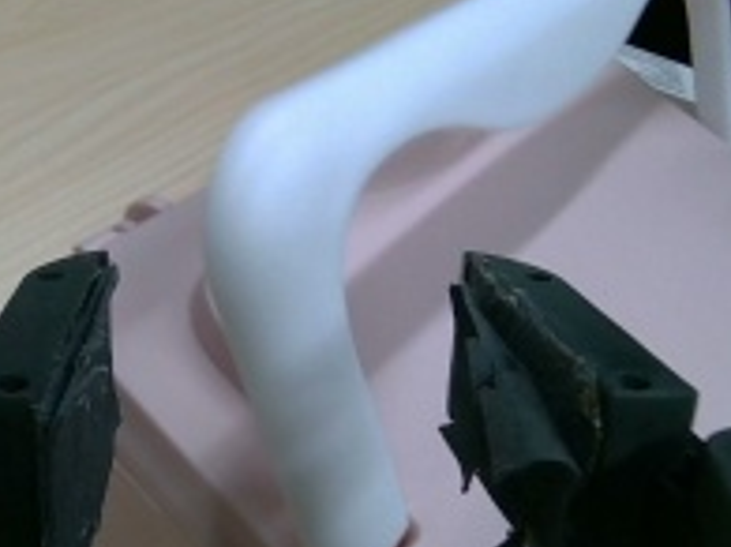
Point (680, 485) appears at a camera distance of 3 inches.
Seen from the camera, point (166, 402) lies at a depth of 7 inches.
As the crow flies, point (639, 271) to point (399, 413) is 4 inches.
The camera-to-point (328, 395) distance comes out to 5 inches.
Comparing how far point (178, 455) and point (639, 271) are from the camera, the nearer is point (178, 455).
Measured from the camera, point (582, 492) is 3 inches away.
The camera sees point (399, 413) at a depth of 7 inches.
